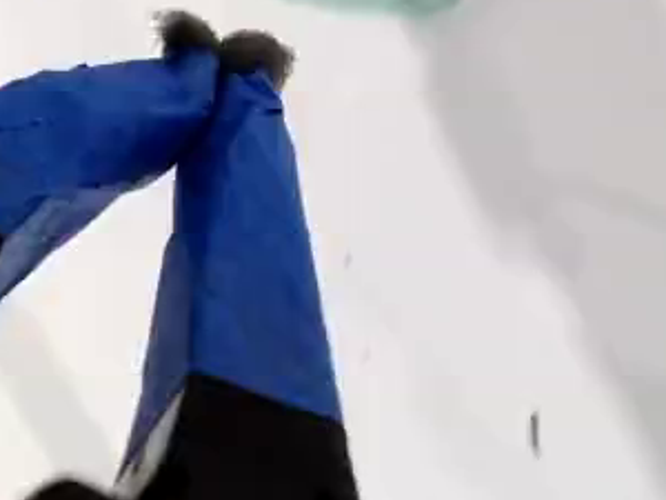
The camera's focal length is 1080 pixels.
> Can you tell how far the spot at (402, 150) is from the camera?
Estimated at 35.1 centimeters.
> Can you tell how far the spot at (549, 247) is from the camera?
Estimated at 32.7 centimeters.
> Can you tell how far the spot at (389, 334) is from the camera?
Estimated at 36.1 centimeters.
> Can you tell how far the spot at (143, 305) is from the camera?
Estimated at 42.5 centimeters.
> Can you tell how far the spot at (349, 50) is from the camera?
Estimated at 35.9 centimeters.
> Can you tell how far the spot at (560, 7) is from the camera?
Estimated at 31.7 centimeters.
